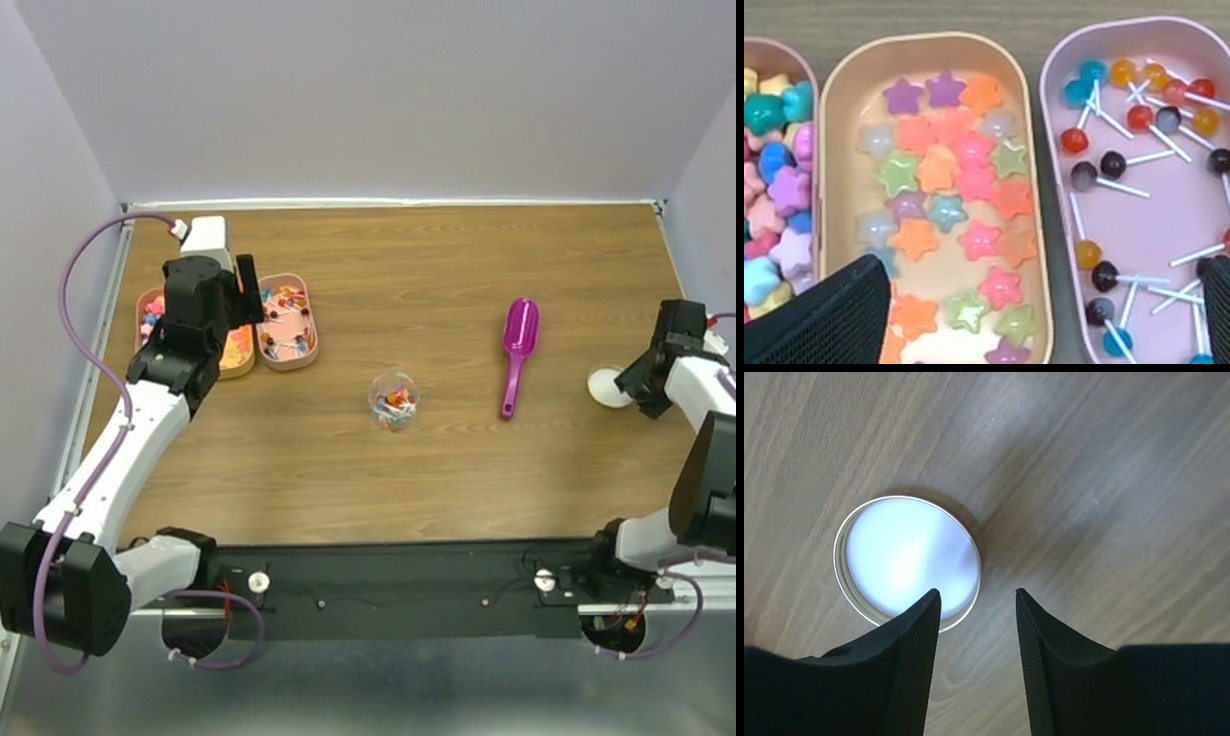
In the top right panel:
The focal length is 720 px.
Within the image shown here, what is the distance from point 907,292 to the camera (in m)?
0.365

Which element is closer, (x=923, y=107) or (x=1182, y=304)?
(x=1182, y=304)

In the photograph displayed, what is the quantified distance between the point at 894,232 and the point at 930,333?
0.180 ft

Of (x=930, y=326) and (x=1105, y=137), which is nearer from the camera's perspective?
(x=930, y=326)

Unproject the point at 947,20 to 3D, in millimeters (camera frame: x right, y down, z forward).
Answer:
(-22, -93, 422)

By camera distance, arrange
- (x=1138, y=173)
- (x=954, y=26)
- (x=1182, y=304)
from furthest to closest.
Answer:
(x=954, y=26)
(x=1138, y=173)
(x=1182, y=304)

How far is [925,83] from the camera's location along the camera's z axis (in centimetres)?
39.8

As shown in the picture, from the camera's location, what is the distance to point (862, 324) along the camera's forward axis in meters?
0.135

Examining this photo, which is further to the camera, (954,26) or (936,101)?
(954,26)

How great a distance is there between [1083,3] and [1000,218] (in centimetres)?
14.1

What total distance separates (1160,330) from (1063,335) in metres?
0.049

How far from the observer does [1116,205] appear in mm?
374

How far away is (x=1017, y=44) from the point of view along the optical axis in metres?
0.414

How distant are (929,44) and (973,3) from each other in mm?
63

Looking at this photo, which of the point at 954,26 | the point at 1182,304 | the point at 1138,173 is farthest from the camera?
the point at 954,26

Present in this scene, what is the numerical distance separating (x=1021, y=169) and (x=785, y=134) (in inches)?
4.85

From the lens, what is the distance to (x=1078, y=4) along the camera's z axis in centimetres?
41.9

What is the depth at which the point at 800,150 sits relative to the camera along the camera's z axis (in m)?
0.370

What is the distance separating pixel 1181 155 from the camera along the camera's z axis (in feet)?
1.238

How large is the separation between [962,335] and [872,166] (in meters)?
0.100

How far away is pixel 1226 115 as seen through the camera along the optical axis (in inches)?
14.58

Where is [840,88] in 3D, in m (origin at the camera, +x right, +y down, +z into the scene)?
(-0.072, -0.047, 0.372)

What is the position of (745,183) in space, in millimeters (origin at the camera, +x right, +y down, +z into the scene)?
(-118, 0, 372)
